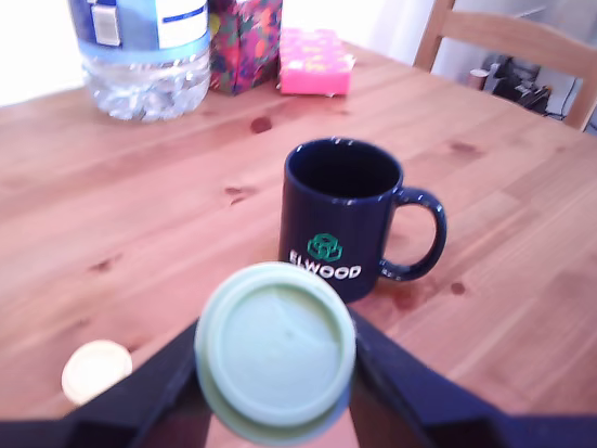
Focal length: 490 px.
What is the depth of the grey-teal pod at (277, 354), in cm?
10.2
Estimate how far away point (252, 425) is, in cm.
9.4
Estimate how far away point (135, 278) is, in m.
0.384
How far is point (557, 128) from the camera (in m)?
0.599
